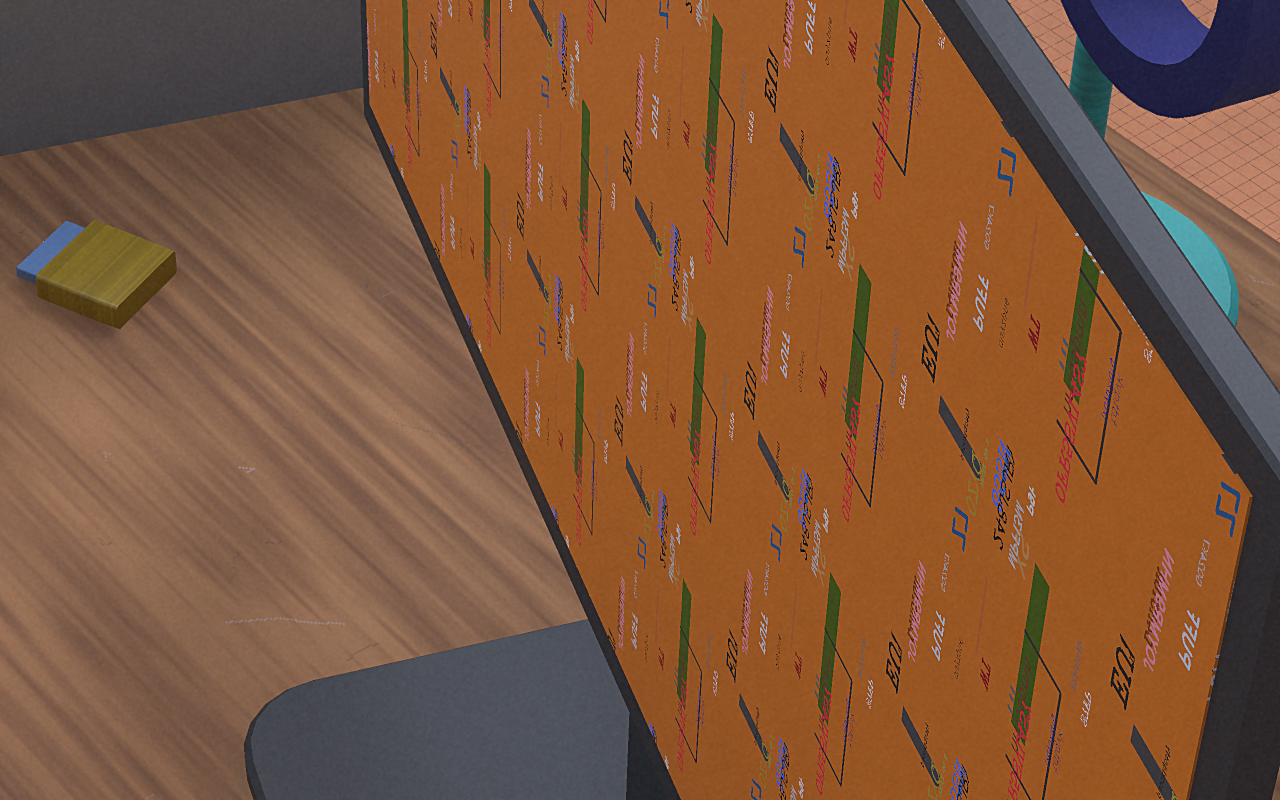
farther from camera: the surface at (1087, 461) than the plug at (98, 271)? no
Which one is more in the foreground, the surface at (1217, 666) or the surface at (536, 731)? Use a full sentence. Of the surface at (536, 731) and the surface at (1217, 666), the one nearer the lens is the surface at (1217, 666).
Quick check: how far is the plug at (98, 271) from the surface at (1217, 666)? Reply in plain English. Straight-line distance, the plug at (98, 271) to the surface at (1217, 666): 64.9 cm.
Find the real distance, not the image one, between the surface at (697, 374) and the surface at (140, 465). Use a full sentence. Taking depth into account, the surface at (697, 374) and the surface at (140, 465) are 35.3 cm apart.
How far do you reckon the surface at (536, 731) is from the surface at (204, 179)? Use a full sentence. The segment joining the surface at (536, 731) and the surface at (204, 179) has a length of 27.8 cm.
